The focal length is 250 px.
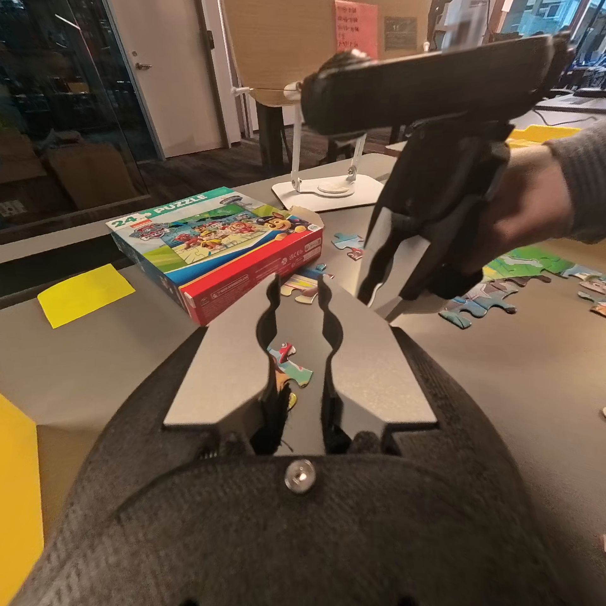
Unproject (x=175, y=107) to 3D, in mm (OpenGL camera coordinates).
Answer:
(-1595, 2437, -3169)

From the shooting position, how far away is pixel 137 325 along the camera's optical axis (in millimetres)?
250

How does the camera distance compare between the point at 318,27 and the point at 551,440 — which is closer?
the point at 551,440

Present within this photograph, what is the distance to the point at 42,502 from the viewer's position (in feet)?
0.48

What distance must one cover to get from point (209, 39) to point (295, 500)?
4403 mm

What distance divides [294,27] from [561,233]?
0.41 m

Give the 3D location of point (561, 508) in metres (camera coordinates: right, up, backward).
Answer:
(0.147, -0.117, -0.144)

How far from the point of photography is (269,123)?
2.62 m

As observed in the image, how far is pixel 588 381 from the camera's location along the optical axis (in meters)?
0.20

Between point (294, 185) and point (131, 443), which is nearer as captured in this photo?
point (131, 443)

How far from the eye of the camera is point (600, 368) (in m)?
0.21

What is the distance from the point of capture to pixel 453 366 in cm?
21.4

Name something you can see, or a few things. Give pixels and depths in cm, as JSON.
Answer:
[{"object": "partly joined puzzle", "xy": [491, 295], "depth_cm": 27.9}, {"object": "grey sleeve", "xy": [585, 180], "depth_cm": 15.0}, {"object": "grey table", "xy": [491, 393], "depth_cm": 19.6}]

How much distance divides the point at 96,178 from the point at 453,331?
9.304ft

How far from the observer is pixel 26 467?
0.15m

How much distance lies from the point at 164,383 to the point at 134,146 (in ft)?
13.90

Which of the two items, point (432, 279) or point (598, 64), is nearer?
point (432, 279)

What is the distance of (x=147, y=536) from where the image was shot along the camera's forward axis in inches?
1.67
